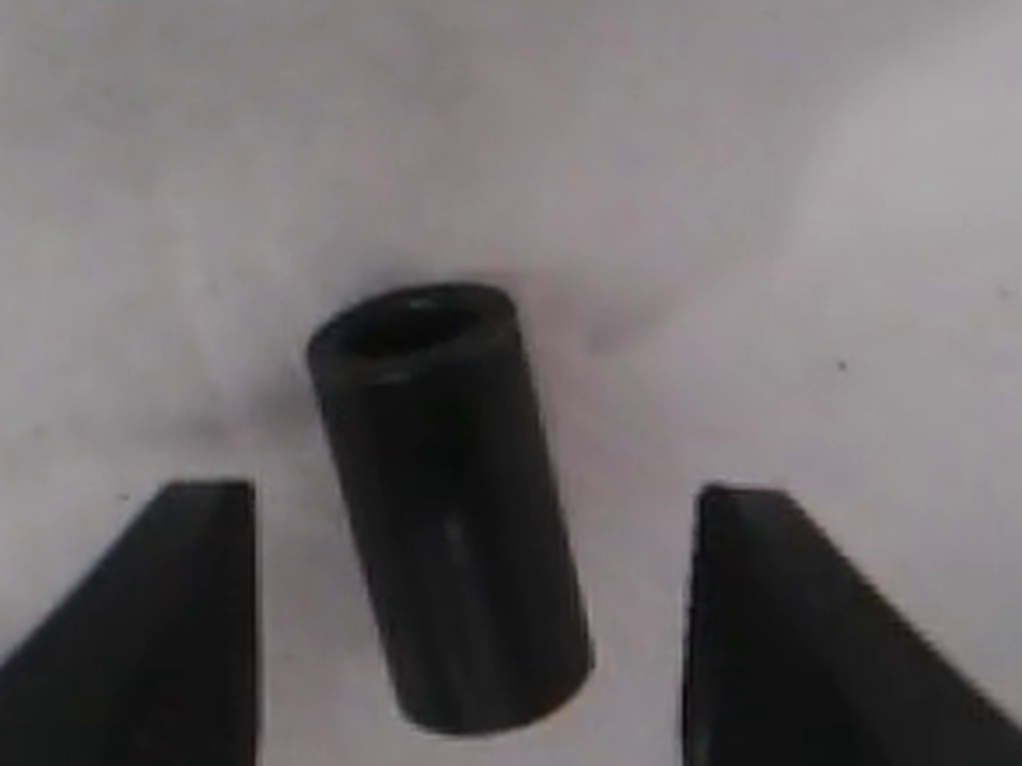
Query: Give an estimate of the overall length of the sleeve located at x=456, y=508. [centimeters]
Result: 3.9
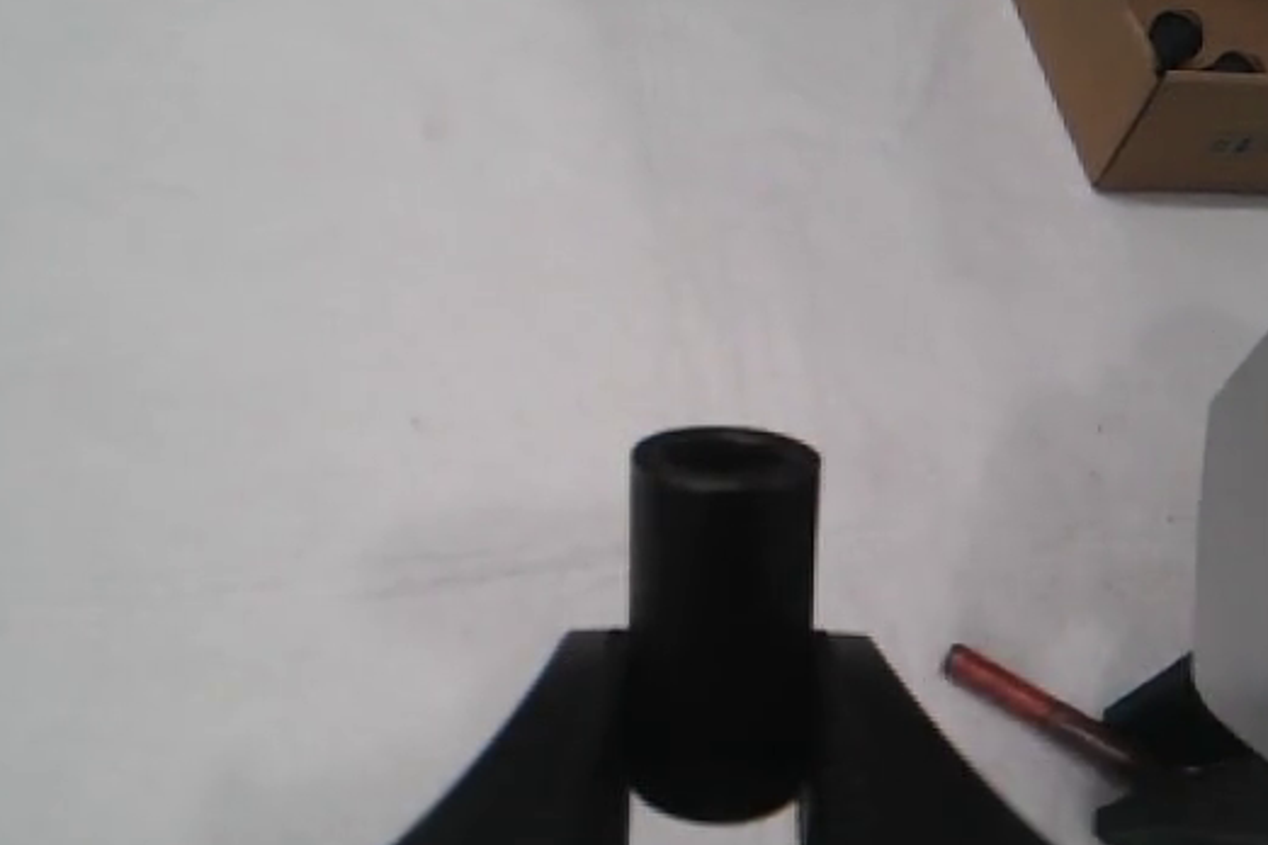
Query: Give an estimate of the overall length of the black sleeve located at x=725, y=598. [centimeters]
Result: 3.8
